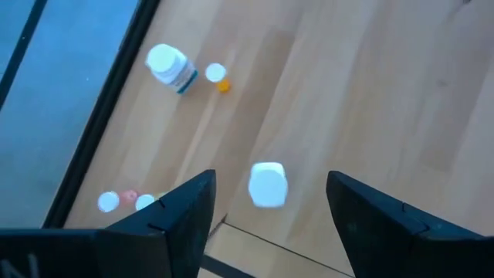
Q: Guess how far the white cap at (268, 184) is from the lens. [cm] No need to be exact.
A: 26
Q: How wide is the white medicine bottle, so I know how far to open the claw (cm)? No need to be exact.
A: 5
Q: How far is the white cap at (268, 184) from the white medicine bottle at (172, 68) (cm)? No need to be exact.
A: 20
Q: The white medicine bottle — depth (cm)? No need to be exact.
A: 33
